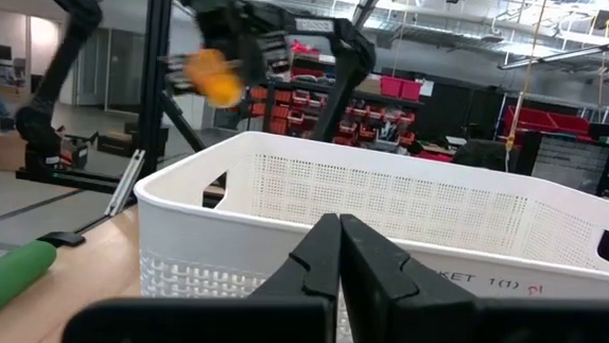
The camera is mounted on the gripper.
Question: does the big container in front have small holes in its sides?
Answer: yes, its sides are covered in small holes.

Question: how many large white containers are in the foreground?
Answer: there is one large white container in the foreground.

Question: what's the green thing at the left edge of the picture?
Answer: it's a rounded green object that's partly cut off by the edge.

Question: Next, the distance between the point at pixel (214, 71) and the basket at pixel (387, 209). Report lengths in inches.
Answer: 10.4 in

